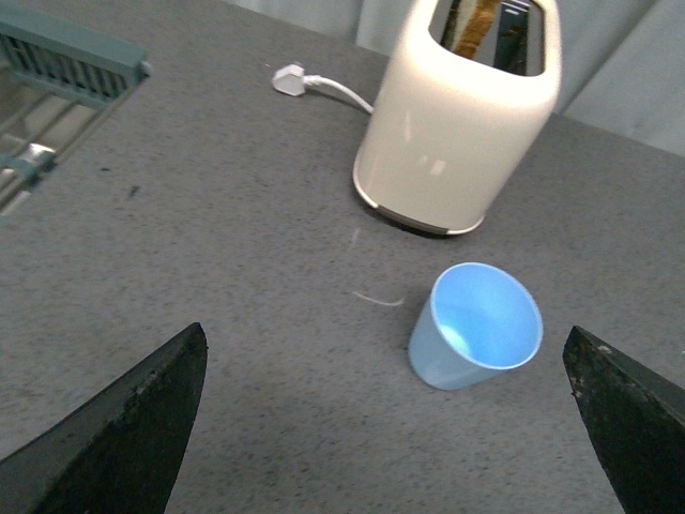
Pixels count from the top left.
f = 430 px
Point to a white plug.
x=291, y=78
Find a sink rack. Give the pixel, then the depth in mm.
x=64, y=66, 500 mm
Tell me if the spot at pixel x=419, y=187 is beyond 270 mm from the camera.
Yes
